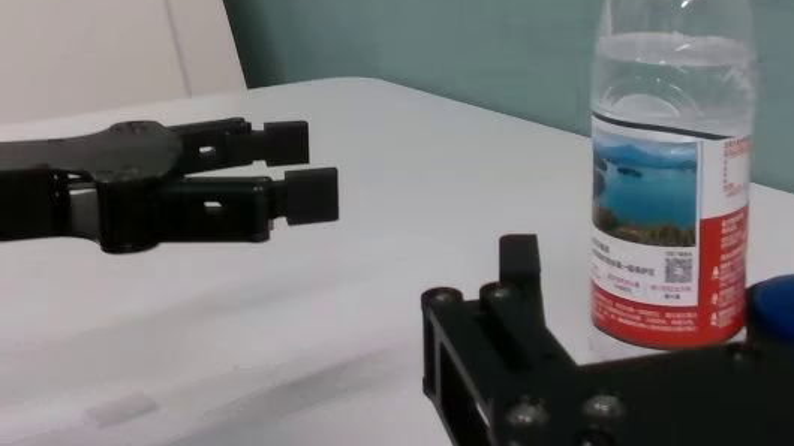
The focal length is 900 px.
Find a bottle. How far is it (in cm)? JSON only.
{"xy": [674, 66], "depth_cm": 32.8}
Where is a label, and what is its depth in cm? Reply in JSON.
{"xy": [670, 192], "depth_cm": 33.6}
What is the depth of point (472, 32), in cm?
90.4
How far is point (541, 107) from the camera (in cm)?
84.1
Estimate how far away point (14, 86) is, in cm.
103.7
